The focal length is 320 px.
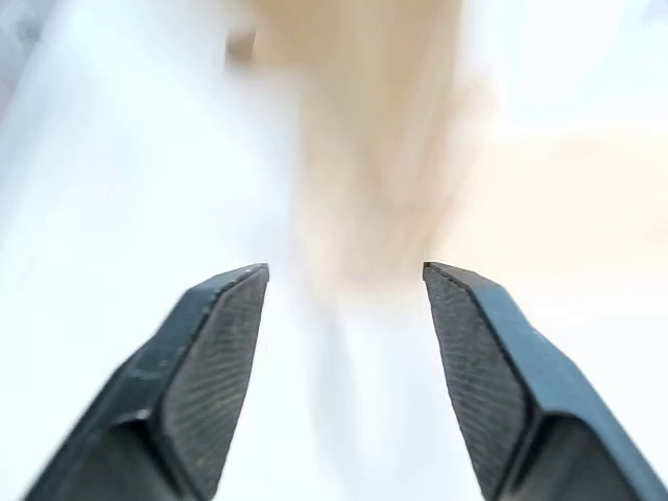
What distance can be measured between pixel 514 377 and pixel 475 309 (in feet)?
0.05

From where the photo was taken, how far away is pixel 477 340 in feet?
0.21

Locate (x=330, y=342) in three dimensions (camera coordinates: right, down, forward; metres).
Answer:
(-0.005, 0.039, 0.146)

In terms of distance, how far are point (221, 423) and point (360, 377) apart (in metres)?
0.08

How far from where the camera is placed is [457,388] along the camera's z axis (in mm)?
76

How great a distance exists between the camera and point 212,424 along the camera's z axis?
64 millimetres

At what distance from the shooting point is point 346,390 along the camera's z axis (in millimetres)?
137

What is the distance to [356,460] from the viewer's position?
12.5 cm

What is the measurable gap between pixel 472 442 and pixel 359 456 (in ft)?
0.24

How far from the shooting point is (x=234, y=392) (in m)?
0.07

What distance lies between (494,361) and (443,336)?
28 millimetres

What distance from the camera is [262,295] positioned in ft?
0.32

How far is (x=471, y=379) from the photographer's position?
0.225ft

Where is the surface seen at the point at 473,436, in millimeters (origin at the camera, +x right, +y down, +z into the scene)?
(28, 38, 68)

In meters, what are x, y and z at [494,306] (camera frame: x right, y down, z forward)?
(0.031, 0.010, 0.065)

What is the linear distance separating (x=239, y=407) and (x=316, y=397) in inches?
2.60

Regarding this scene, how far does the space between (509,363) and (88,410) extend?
7.5cm

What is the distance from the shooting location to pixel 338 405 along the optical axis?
13.5 centimetres
